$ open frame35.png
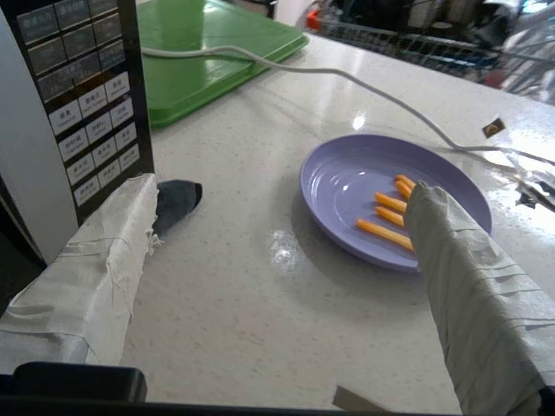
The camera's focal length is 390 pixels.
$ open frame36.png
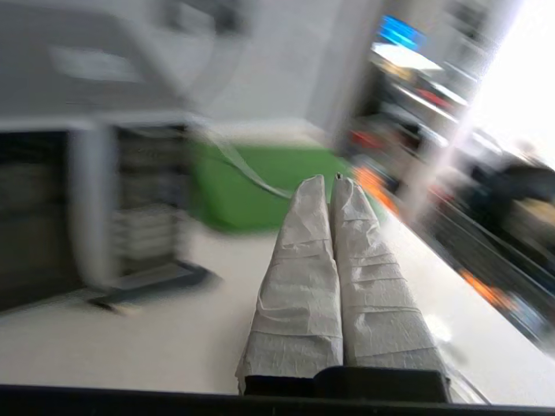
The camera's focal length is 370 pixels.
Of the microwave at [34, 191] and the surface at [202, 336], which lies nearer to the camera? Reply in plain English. Between the surface at [202, 336] and the microwave at [34, 191], the nearer to the camera turns out to be the microwave at [34, 191].
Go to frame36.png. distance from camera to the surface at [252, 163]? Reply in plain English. The distance between the lens and the surface at [252, 163] is 84.0 cm.
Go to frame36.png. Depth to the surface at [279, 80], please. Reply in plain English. The camera is separated from the surface at [279, 80] by 96.4 cm.
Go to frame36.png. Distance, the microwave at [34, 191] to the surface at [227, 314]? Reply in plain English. In the real scene, the microwave at [34, 191] and the surface at [227, 314] are separated by 30.4 cm, point to point.
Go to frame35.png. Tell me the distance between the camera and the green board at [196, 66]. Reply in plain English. The picture puts the green board at [196, 66] at a depth of 54.3 cm.
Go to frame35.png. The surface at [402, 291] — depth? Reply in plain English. Judging by eye, the surface at [402, 291] is 35.6 cm from the camera.
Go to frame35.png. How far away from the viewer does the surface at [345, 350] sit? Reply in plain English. Seen from the camera, the surface at [345, 350] lies at a depth of 30.7 cm.
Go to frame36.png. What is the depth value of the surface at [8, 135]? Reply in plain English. The surface at [8, 135] lies at roughly 33.2 cm from the camera.
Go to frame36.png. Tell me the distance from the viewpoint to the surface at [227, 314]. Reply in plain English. The surface at [227, 314] lies at roughly 55.8 cm from the camera.
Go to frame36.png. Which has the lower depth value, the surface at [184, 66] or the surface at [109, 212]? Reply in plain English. Looking at the surface at [184, 66] and the surface at [109, 212], the camera sits closer to the surface at [109, 212].
